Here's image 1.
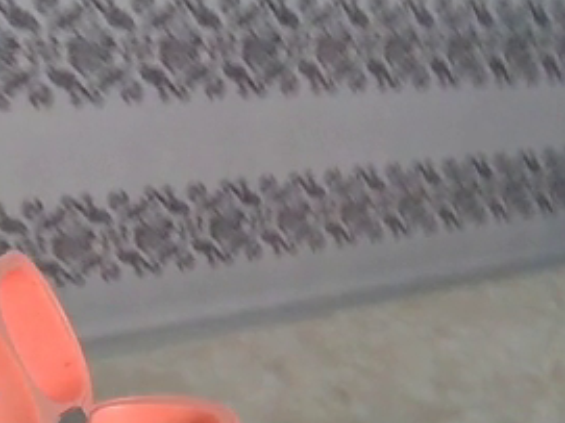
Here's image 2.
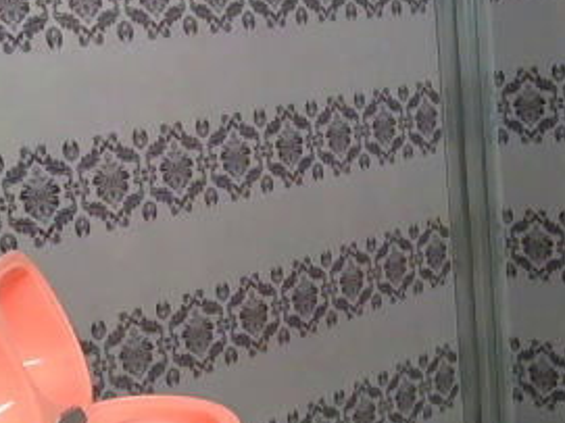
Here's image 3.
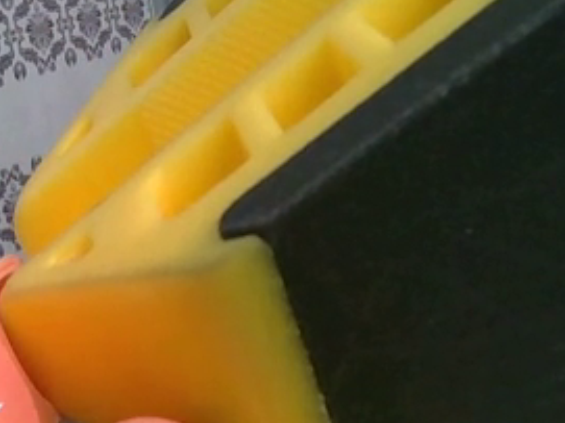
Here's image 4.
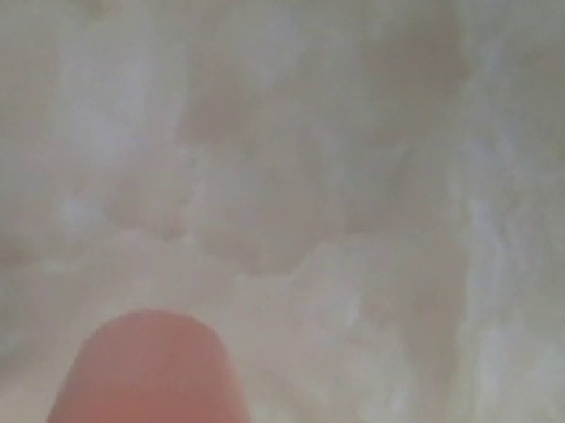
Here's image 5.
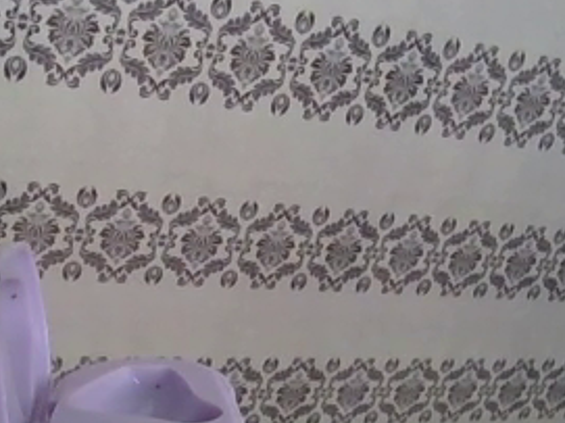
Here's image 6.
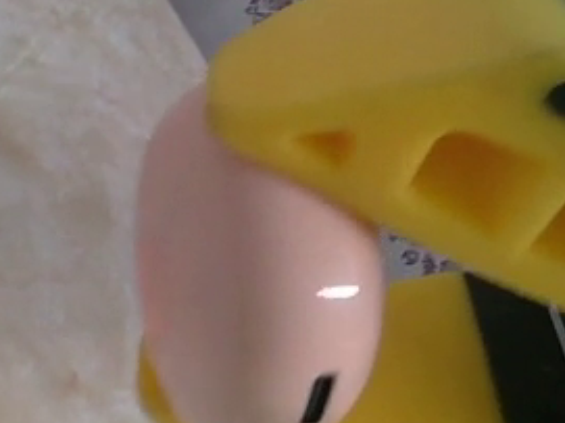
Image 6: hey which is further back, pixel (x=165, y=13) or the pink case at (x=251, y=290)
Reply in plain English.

My answer is pixel (x=165, y=13).

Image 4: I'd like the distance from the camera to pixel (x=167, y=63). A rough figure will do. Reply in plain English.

Roughly 18 centimetres from the viewpoint.

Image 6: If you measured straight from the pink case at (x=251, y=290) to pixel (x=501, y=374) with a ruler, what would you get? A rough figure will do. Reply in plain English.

That's roughly 8 centimetres.

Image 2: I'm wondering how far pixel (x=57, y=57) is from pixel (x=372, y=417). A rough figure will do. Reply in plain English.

46 centimetres

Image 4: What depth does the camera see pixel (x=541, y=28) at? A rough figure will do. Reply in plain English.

30 centimetres or so.

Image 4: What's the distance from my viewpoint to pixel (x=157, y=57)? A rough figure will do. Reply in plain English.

Its depth is about 18 centimetres.

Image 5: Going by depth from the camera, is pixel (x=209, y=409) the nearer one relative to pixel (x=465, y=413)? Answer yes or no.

yes

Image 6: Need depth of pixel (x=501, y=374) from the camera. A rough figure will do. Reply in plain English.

I'd say 15 centimetres.

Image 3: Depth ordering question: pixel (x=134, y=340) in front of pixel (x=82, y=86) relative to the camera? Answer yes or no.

yes

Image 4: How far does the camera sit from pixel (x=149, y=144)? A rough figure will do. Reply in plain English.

About 17 centimetres.

